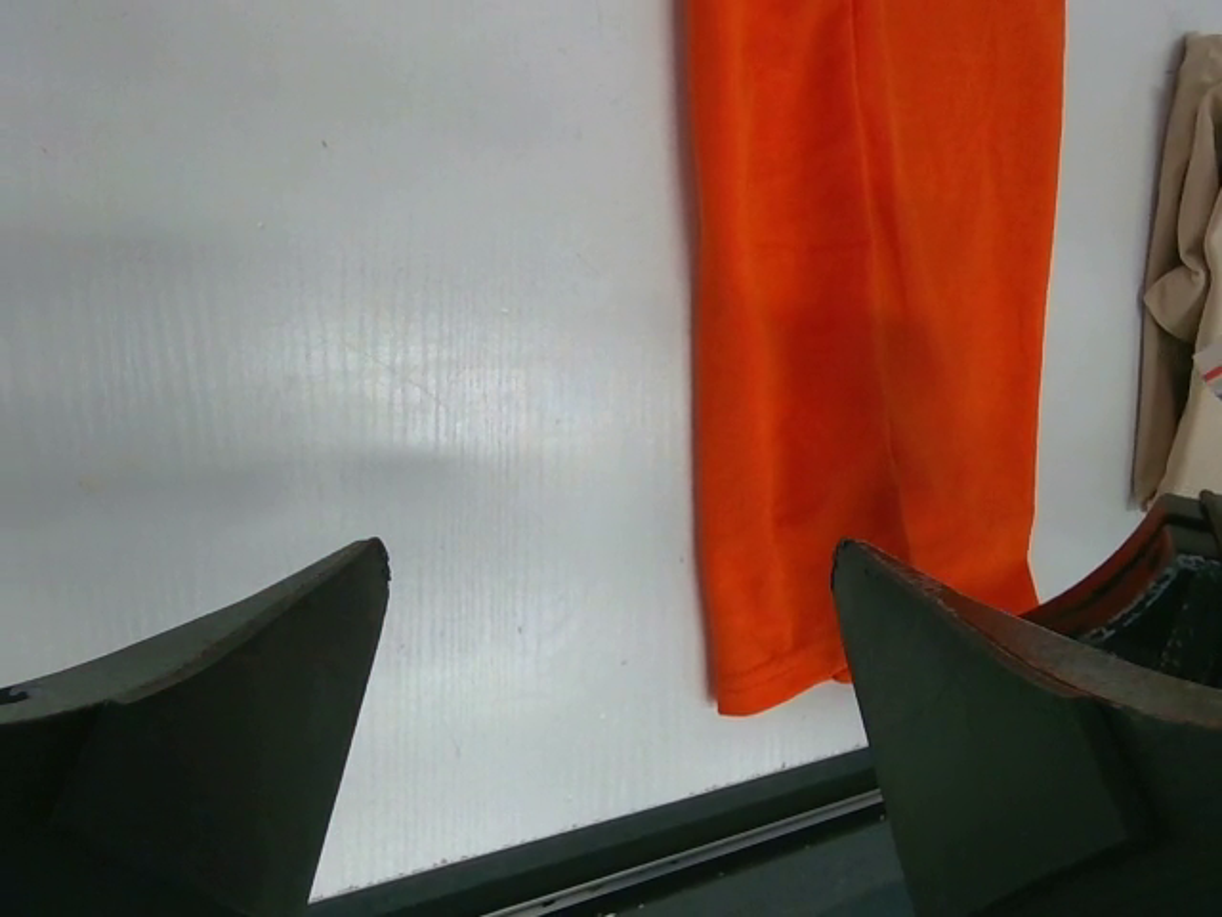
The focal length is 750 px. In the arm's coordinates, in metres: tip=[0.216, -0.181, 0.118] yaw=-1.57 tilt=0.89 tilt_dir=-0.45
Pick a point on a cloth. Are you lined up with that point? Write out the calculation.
Cloth: pixel (875, 138)
Where the gripper would land if lowered straight down: (446, 497)
Offset right in the image ≈ 0.176 m
Offset up in the image ≈ 0.136 m
Image right, in the arm's axes = (cos(yaw), sin(yaw)) = (cos(-1.57), sin(-1.57)) = (0.001, -1.000)
Image up, in the arm's axes = (-sin(yaw), cos(yaw)) = (1.000, 0.001)
Move = offset right · image right + offset up · image up = 0.176 · (0.001, -1.000) + 0.136 · (1.000, 0.001) = (0.136, -0.176) m
New position = tip + move = (0.216, -0.181) + (0.136, -0.176) = (0.352, -0.357) m
Length of the move = √(0.136² + (-0.176)²) = 0.222 m
Lined up (within 0.02 m)? 0.222 ≥ 0.02, so no
